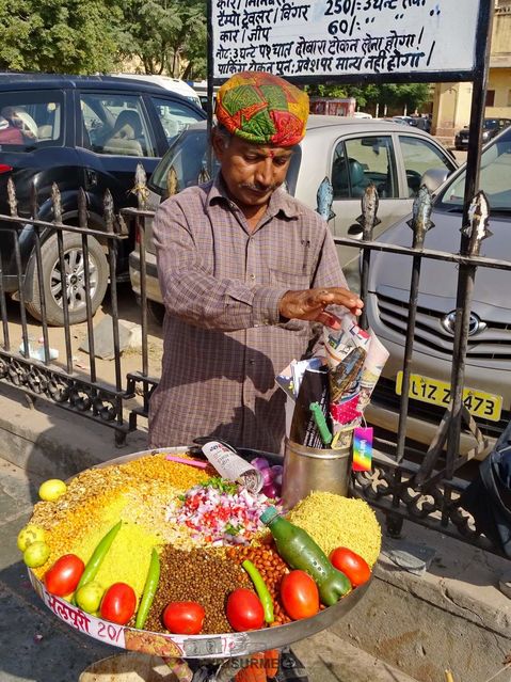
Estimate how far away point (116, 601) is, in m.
1.54
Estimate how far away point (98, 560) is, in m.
1.65
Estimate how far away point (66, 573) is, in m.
1.61
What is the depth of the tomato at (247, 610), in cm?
155.3
